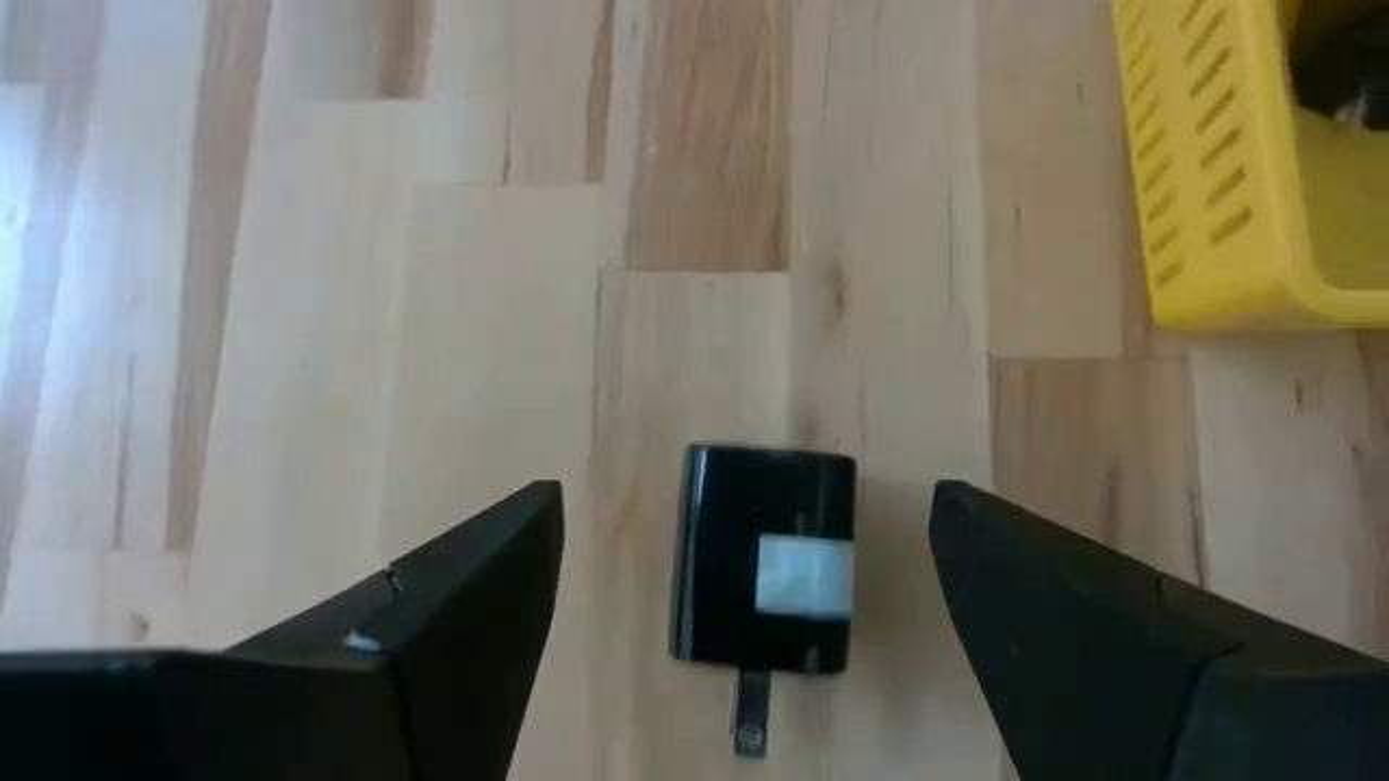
Is the strip of image to the left of the small yellow bin at (1238,176) wider than the strip to its right?
yes
Suppose the image were accidentally flipped top-to-bottom. On which side of centre would the small yellow bin at (1238,176) then be, right or left?
right
